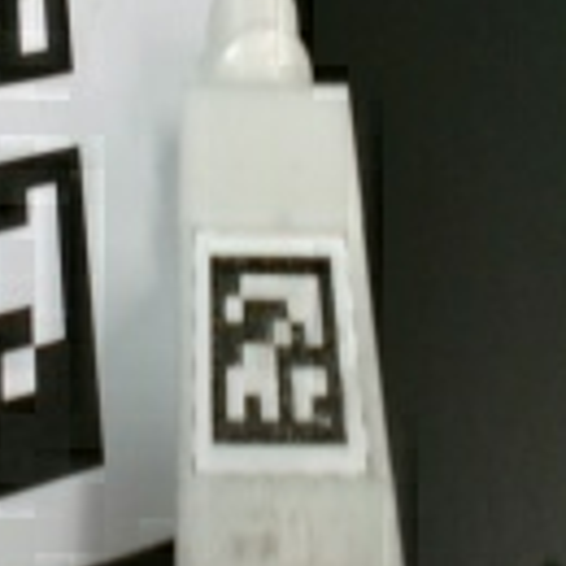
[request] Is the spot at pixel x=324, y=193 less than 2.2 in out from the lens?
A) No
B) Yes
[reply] A)
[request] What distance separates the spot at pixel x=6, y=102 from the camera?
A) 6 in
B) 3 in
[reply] A)
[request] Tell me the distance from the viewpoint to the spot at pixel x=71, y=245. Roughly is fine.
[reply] 6 in.
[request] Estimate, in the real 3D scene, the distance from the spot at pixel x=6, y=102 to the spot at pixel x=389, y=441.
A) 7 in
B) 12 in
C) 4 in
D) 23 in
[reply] C)
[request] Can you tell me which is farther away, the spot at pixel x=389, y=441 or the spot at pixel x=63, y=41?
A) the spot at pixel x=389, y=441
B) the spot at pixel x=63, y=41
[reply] B)
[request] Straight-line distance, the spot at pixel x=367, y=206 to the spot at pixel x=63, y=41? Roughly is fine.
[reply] 3 in.
